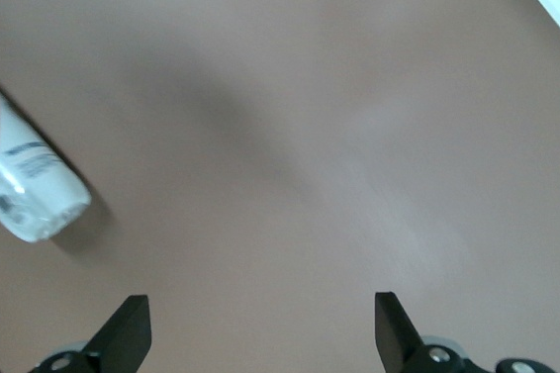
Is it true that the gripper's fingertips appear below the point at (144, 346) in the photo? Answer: no
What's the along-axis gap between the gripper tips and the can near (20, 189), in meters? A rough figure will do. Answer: 0.18 m
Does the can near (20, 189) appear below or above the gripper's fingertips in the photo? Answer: above
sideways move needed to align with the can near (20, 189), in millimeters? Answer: left by 228 mm
